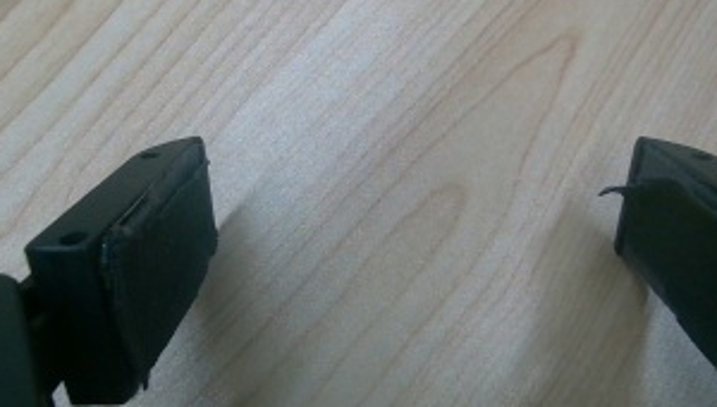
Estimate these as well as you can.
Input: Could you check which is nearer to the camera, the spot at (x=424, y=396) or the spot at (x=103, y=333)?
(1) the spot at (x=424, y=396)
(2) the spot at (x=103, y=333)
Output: (2)
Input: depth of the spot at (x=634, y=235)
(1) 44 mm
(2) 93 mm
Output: (2)
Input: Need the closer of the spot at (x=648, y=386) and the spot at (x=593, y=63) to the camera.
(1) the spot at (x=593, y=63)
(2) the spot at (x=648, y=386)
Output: (2)
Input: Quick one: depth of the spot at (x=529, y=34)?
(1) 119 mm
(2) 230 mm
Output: (1)
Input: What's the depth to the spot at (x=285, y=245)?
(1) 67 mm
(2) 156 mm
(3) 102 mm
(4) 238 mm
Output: (3)
